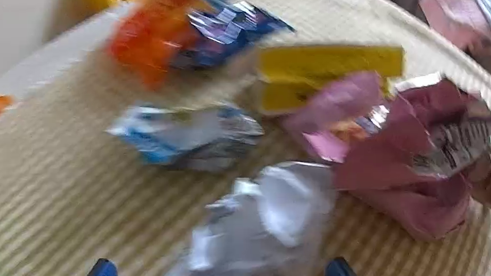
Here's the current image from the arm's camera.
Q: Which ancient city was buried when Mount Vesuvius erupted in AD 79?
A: Pompeii was buried by the eruption of Mount Vesuvius in AD 79.
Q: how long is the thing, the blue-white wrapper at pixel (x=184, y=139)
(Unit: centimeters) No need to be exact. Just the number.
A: 9
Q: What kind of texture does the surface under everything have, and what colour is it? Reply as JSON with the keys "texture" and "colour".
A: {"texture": "small woven grid", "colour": "beige"}
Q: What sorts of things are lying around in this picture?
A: Crumpled wrappers, a yellow item, textured cloth
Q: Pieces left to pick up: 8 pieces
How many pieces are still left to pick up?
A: There are 8 pieces left to pick up.
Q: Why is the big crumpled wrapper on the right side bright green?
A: It isn't green; the big crumpled wrapper on the right is a dusty pink.
